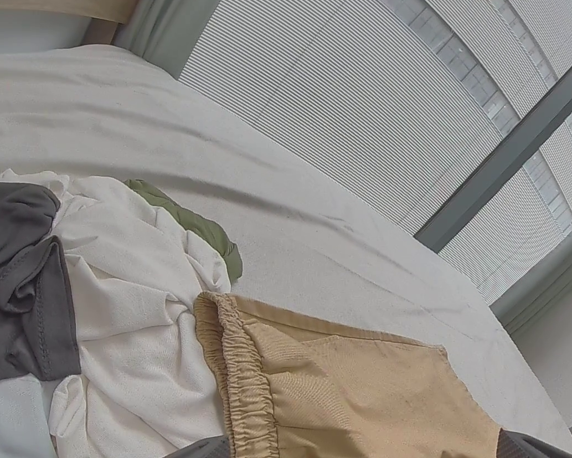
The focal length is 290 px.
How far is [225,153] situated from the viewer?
63.7 cm

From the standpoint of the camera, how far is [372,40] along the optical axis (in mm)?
1040

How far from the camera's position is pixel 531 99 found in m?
1.082

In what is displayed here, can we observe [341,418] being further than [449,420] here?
No

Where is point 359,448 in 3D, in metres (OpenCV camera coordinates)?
(0.045, 0.151, 0.157)

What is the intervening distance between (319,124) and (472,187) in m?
0.802

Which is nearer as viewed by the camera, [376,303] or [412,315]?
[376,303]

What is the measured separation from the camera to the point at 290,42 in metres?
1.045

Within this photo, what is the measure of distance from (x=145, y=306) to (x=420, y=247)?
3.818 feet

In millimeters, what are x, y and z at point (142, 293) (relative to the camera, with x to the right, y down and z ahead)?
(-95, 38, 182)

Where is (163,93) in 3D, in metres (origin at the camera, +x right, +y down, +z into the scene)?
(-0.332, -0.363, 0.749)

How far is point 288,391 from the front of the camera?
0.576 feet

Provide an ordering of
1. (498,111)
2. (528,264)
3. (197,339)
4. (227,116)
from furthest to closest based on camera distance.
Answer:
(528,264) → (498,111) → (227,116) → (197,339)

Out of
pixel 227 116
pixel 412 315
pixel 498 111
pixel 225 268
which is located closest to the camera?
pixel 225 268

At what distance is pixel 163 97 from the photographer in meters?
0.722

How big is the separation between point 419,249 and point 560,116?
3.271ft

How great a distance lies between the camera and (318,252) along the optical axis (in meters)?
0.502

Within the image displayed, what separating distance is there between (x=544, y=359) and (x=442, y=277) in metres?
1.314

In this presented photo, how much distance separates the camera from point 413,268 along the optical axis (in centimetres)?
77.7

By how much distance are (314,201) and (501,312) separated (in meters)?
1.528

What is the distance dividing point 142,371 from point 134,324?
0.096 ft

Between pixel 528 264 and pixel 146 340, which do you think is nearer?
pixel 146 340

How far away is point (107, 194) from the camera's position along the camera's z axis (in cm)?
28.2
